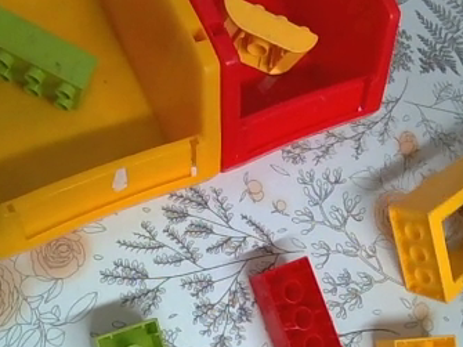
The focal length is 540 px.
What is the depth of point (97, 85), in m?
0.303
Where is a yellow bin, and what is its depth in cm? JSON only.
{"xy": [101, 187], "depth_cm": 25.4}
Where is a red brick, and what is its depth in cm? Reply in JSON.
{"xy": [297, 318], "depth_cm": 30.3}
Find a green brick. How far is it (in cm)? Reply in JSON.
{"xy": [25, 51], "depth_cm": 26.0}
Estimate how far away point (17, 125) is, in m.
0.281
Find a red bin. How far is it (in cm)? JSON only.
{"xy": [342, 97], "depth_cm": 31.9}
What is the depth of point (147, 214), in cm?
30.1
